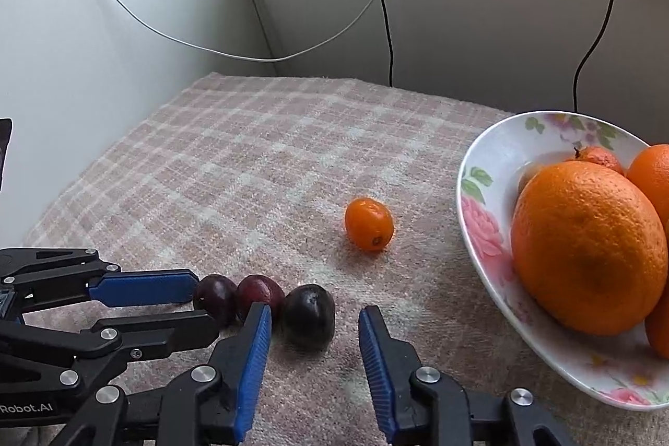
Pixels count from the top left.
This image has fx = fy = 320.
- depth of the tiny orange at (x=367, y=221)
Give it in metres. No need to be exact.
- 0.15 metres
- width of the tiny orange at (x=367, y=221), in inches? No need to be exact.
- 1 inch
